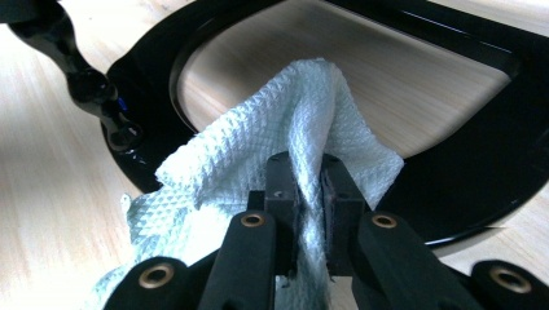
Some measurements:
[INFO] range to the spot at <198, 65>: 20.9 centimetres
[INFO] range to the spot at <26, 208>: 14.2 centimetres
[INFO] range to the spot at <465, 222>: 11.5 centimetres
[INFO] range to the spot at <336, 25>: 22.7 centimetres
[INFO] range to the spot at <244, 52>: 21.4 centimetres
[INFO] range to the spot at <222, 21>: 23.9 centimetres
